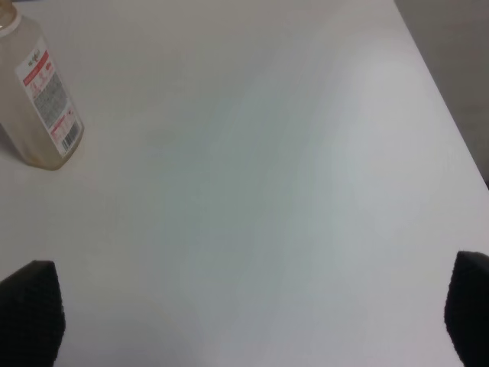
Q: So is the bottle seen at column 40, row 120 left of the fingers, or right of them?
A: left
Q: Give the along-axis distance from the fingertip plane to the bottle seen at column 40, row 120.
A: 10.9 in
